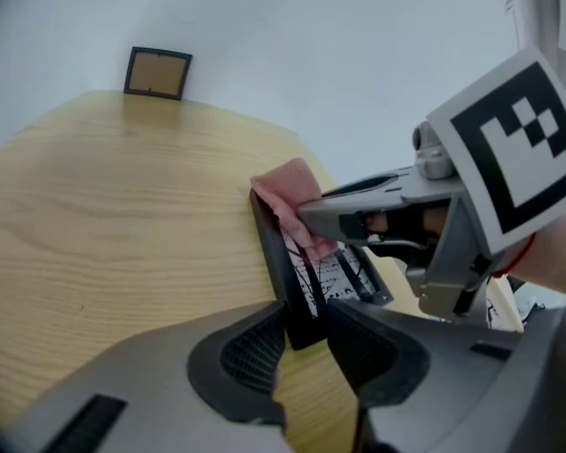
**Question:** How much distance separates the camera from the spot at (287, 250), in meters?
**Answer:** approx. 0.140 m

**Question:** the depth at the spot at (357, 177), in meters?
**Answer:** approx. 0.705 m

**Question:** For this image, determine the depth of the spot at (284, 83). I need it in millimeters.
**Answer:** approx. 361 mm

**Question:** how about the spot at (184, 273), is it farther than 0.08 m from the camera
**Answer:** yep

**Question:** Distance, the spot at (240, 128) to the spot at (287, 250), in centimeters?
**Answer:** approx. 30.3 cm

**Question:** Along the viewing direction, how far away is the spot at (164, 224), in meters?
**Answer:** approx. 0.120 m

